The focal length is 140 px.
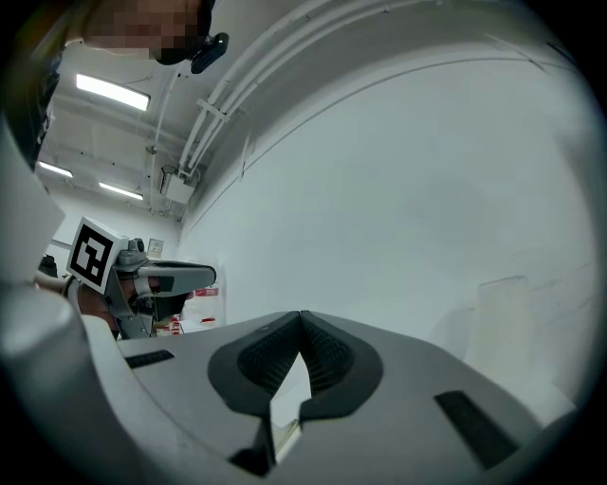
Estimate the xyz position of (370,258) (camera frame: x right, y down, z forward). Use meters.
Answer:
(0.209, 0.058, 0.407)

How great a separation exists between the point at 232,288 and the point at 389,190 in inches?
40.46

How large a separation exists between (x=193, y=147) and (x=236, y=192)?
1773 millimetres

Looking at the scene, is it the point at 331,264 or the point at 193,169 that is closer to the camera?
the point at 331,264

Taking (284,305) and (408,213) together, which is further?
(284,305)

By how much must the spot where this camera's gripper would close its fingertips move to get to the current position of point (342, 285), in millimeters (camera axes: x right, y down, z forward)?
(141, 98, 336)

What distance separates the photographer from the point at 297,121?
2.841 feet

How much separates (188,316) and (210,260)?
18.42 inches

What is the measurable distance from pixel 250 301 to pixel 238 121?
267.7cm

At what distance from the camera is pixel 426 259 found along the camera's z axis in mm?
305

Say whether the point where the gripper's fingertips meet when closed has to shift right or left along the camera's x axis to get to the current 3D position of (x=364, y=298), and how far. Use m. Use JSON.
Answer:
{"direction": "right", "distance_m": 0.196}

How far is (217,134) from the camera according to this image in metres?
1.977

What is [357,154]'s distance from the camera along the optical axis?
51.1cm

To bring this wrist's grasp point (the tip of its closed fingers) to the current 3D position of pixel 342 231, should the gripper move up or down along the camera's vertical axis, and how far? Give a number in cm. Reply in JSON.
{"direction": "up", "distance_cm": 8.0}

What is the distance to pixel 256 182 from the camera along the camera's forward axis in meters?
1.003

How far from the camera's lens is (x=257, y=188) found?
97.1 cm

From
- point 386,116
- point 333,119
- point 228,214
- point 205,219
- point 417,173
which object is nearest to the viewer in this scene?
point 417,173

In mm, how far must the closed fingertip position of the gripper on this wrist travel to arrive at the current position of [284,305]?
531

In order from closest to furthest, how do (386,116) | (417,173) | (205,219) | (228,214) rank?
(417,173)
(386,116)
(228,214)
(205,219)

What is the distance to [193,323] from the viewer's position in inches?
30.97

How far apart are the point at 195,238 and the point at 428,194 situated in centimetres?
269.0

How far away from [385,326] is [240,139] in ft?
8.006

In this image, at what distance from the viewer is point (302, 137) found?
779 mm

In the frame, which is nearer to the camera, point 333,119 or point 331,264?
point 331,264

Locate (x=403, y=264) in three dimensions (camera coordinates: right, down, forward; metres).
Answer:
(0.281, 0.071, 0.342)

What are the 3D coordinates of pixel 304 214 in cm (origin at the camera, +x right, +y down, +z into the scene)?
(1.5, -10.9, 62.1)

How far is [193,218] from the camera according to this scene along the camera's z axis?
2.634m
